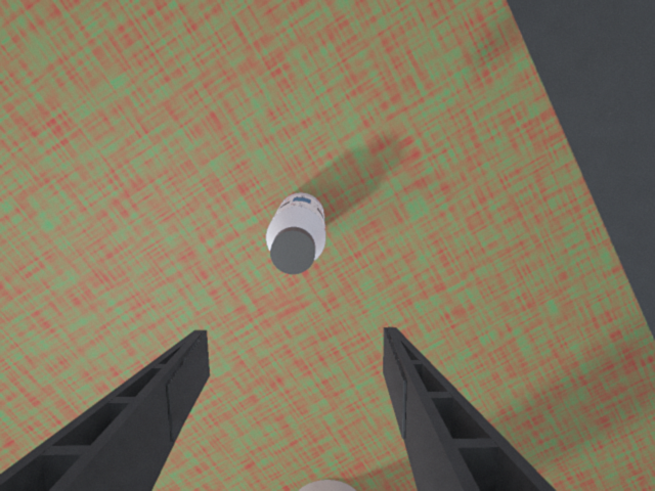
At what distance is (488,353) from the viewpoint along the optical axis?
0.442 m

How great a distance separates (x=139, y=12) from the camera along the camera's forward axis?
0.352 m

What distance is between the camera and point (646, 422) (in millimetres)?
468

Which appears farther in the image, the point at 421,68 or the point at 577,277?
the point at 577,277

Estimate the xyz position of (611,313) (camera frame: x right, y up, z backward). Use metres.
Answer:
(0.296, -0.071, -0.433)

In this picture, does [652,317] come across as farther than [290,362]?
Yes

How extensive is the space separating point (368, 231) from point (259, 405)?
0.226m

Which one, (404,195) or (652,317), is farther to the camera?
(652,317)

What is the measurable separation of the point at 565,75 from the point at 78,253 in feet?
4.590

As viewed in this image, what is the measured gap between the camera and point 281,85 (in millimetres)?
369

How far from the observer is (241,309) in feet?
1.389

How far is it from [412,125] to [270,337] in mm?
253

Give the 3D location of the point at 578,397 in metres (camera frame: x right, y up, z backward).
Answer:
(0.277, -0.168, -0.458)

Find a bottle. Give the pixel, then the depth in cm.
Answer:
[296,233], 27.0 cm

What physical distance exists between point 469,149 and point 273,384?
12.23 inches

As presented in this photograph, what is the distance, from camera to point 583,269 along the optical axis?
419 mm

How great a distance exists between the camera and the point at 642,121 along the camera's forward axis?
4.280ft

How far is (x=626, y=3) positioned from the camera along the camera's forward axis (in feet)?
3.995
